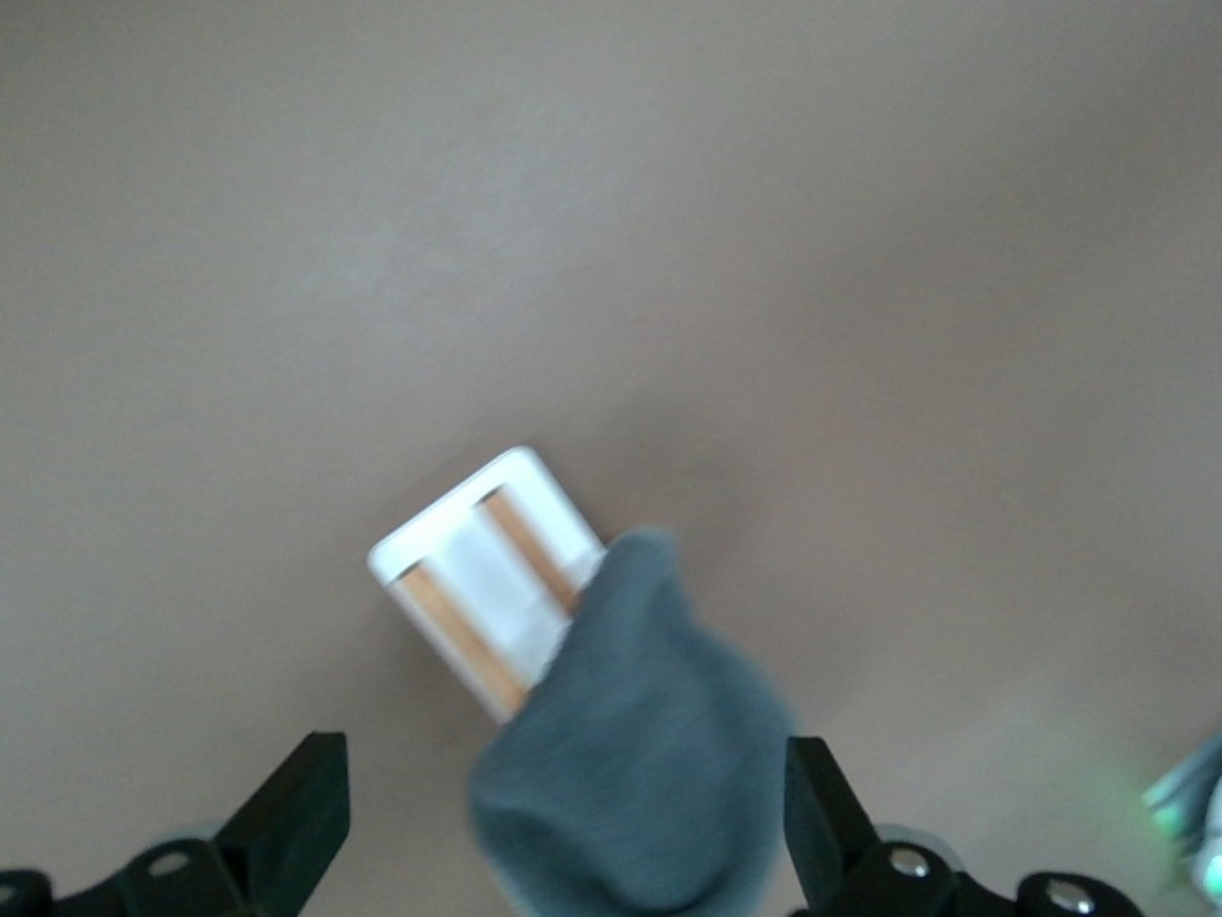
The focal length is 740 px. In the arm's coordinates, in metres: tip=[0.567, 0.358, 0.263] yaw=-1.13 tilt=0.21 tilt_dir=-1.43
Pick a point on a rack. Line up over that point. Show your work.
Rack: pixel (478, 535)
Where the gripper would land: (505, 513)
Error right in the picture ≈ -0.016 m
Error up in the picture ≈ -0.012 m
Picture right, in the arm's axes = (cos(yaw), sin(yaw)) = (cos(-1.13), sin(-1.13)) = (0.427, -0.904)
Picture up, in the arm's axes = (-sin(yaw), cos(yaw)) = (0.904, 0.427)
Move = error right × picture right + error up × picture up = -0.016 × (0.427, -0.904) + (-0.012) × (0.904, 0.427) = (-0.018, 0.009) m
Goal = tip + move = (0.567, 0.358) + (-0.018, 0.009) = (0.549, 0.367) m
Length of the move = √((-0.018)² + 0.009²) = 0.02012 m
Lined up already (within 0.02 m)? 0.02012 ≥ 0.02, so no
